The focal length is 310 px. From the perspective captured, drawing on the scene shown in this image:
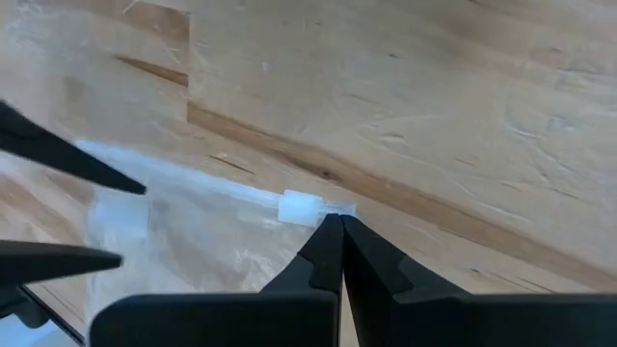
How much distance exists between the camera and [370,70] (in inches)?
3.59

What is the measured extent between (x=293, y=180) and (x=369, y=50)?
52 millimetres

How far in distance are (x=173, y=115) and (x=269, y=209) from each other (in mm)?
59

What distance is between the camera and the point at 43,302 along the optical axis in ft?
0.902

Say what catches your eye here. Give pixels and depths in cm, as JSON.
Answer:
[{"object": "white slider", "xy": [297, 206], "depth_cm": 11.8}]

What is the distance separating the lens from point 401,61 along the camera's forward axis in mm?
87

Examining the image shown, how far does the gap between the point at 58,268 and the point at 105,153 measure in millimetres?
76

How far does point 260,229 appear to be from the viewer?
129 millimetres

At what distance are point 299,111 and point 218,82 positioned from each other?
0.118 ft

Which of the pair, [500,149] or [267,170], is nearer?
[500,149]

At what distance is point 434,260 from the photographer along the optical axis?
3.92 inches

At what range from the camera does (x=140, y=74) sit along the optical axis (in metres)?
0.135

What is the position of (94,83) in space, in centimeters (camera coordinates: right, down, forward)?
(-10.8, -4.5, 15.1)

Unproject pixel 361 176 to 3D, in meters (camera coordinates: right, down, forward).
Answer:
(0.015, 0.001, 0.103)

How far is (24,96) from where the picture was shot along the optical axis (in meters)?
0.185

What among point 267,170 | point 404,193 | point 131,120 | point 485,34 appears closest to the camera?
point 485,34

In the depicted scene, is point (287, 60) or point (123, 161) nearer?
point (287, 60)

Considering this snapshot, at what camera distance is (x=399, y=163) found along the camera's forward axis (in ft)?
0.313
